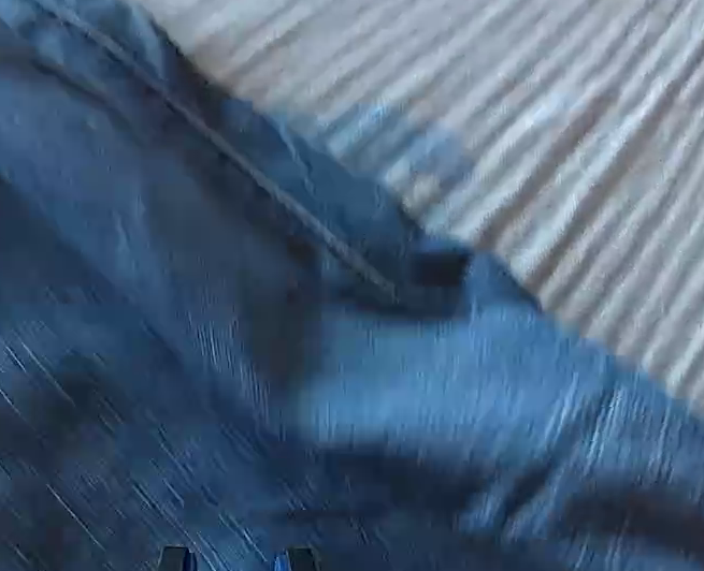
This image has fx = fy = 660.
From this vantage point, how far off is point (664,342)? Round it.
7 in
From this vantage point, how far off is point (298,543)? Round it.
5 in
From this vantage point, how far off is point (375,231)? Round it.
7 in
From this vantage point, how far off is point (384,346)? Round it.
6 in
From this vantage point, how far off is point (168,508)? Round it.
5 in
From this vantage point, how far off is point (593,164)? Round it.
8 in
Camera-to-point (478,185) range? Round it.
7 in
